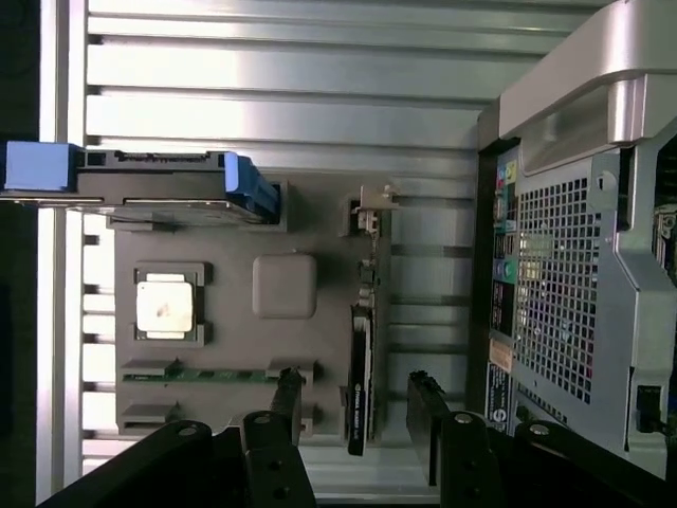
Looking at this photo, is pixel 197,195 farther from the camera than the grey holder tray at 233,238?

no

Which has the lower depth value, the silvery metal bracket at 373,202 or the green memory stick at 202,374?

silvery metal bracket

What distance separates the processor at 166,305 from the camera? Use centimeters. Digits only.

31.3

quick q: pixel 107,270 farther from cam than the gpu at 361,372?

yes

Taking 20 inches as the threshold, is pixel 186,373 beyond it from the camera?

no

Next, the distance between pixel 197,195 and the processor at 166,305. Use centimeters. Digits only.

16.4

